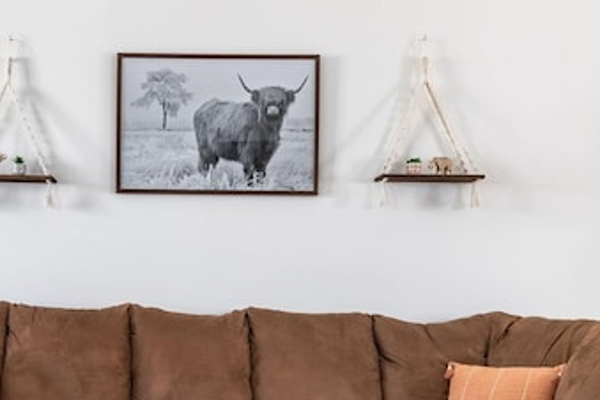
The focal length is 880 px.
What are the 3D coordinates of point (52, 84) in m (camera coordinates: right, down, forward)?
(-1.03, -0.48, 3.67)

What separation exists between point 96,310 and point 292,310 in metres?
0.82

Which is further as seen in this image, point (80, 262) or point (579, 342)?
point (80, 262)

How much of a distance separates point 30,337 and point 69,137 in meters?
0.89

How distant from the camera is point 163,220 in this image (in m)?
3.67

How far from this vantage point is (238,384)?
320 centimetres

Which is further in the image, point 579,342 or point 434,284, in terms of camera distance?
point 434,284

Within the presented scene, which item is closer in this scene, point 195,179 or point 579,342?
point 579,342

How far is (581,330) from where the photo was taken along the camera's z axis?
311cm

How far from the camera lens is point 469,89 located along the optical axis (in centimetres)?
376

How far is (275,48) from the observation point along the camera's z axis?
12.2ft

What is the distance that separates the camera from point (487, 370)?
3124mm

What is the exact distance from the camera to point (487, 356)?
3.35 metres

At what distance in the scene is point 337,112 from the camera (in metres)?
3.73

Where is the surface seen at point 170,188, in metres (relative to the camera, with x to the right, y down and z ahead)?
(-0.54, -0.05, 3.67)

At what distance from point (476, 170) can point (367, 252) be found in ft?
1.88

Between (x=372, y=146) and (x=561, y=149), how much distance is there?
798mm

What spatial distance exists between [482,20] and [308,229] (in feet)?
3.75

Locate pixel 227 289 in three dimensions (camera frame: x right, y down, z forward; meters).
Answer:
(-0.30, 0.37, 3.68)

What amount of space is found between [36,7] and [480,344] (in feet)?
7.42

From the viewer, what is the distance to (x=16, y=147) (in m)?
3.65
